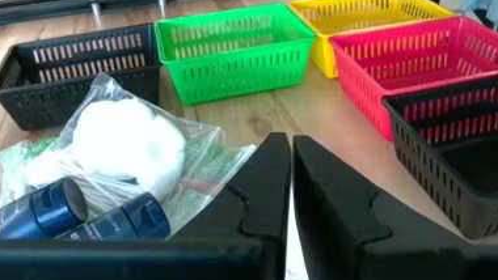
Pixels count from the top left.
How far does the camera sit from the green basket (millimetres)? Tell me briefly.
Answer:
The green basket sits 401 millimeters from the camera.
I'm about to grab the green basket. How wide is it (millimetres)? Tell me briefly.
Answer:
The true width of the green basket is 144 millimeters.
